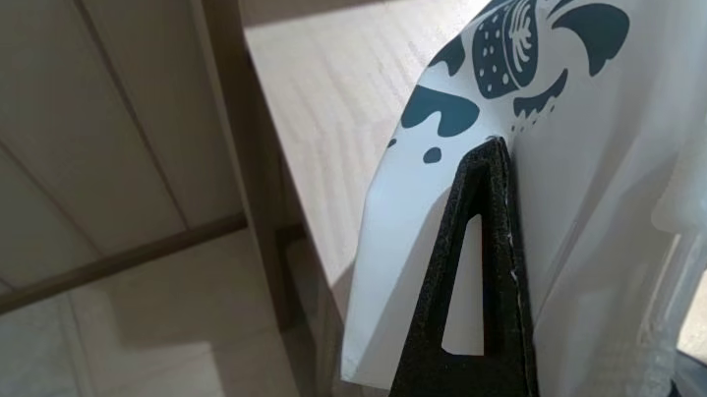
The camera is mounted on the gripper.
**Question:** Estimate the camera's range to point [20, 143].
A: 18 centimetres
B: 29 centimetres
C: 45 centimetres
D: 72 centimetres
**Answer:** D

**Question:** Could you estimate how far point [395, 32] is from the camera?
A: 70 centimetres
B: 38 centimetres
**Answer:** B

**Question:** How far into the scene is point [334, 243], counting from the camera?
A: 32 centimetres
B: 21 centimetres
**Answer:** A

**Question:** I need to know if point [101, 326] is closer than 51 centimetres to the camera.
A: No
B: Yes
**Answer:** A

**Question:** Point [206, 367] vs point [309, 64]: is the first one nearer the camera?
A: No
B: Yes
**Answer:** A

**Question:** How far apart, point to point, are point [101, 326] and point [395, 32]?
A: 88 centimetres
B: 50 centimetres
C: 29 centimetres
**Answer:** A

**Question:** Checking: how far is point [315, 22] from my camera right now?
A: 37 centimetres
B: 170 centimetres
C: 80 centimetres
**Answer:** A

